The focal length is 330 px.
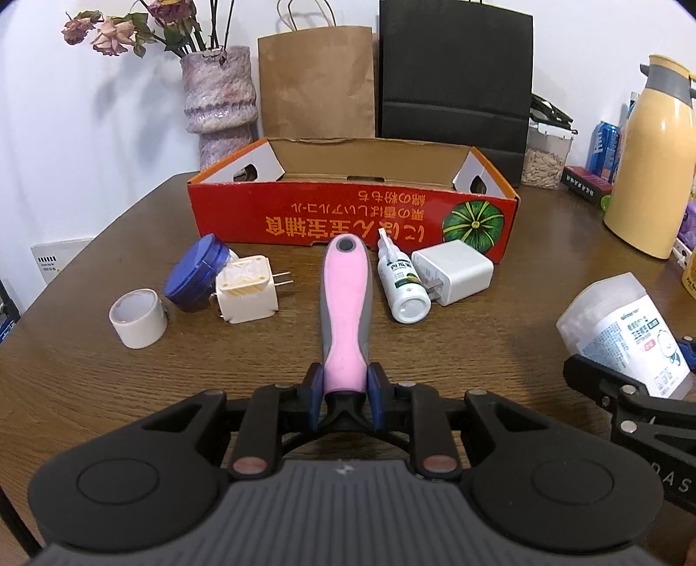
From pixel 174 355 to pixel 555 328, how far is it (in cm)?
28.9

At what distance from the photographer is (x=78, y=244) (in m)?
0.717

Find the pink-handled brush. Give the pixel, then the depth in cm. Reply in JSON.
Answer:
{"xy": [346, 304], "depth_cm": 15.3}

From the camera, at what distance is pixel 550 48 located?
16.15 inches

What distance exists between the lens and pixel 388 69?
0.404 meters

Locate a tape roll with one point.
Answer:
(138, 318)

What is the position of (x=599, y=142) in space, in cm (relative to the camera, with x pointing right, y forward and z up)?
(54.6, 48.3, 31.9)

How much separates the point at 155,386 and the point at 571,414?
0.882 ft

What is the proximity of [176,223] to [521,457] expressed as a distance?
43.2 cm

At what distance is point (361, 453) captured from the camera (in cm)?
15.2

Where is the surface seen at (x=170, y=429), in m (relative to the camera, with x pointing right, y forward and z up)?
(-0.048, 0.073, -0.038)

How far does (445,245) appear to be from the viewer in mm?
261

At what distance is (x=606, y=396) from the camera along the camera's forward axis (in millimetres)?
105

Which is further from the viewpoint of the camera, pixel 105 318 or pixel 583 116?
pixel 583 116

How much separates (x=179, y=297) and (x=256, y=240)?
0.120m

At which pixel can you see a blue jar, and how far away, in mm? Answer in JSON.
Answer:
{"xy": [195, 271], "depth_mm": 215}

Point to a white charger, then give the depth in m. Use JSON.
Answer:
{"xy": [455, 271], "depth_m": 0.232}

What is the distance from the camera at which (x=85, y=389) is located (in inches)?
6.75

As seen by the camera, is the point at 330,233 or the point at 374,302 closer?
the point at 374,302

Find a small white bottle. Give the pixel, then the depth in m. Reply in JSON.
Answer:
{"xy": [402, 283], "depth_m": 0.222}

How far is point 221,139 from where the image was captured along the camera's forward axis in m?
0.475

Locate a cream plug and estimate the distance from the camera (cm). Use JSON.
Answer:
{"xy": [246, 289], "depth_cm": 21.6}

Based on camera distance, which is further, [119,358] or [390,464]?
[119,358]
